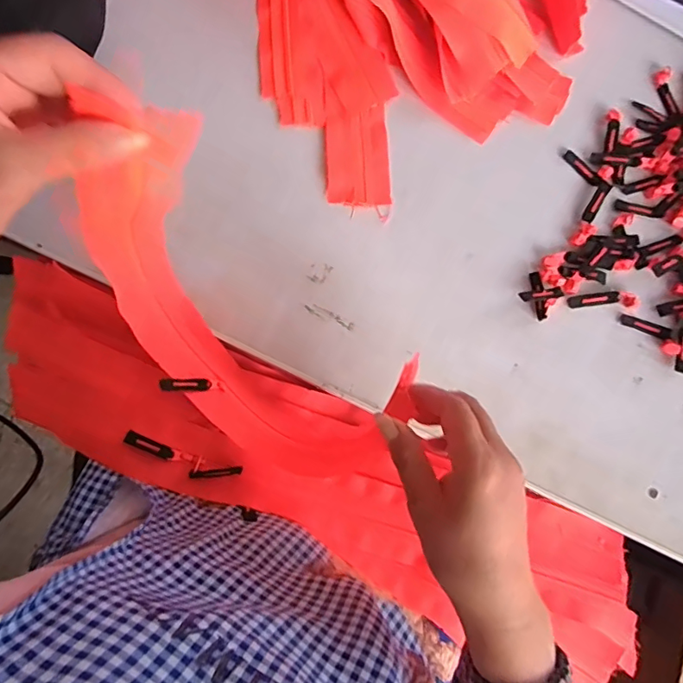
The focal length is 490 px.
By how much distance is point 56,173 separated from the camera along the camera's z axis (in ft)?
0.710

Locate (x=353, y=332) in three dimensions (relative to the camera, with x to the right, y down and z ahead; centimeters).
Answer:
(1.0, -0.9, 47.7)

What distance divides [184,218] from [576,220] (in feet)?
1.278

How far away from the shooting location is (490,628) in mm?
285

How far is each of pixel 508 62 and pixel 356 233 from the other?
0.766ft

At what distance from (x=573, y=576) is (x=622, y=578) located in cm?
4.2

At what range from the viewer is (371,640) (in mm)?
312

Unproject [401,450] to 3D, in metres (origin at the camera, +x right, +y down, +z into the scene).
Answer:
(0.036, 0.068, 0.320)

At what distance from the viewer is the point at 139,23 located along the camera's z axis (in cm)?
50.3

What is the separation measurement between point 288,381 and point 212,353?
83 millimetres

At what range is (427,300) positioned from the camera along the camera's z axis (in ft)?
1.612

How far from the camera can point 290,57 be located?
0.515 metres

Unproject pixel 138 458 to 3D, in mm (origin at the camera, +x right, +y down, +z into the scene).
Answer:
(-186, 106, 440)

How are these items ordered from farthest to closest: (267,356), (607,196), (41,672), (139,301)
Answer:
(607,196), (267,356), (139,301), (41,672)

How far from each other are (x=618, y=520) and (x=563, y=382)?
128 mm

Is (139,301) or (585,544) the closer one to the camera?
(139,301)

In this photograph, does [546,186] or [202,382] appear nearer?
[202,382]

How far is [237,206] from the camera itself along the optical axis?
483 millimetres

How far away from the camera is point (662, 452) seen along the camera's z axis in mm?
483

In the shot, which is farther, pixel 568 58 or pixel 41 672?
pixel 568 58

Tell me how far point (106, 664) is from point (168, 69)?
0.521m

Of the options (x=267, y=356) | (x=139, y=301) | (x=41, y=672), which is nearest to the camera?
(x=41, y=672)

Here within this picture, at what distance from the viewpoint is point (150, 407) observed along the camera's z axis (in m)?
0.441
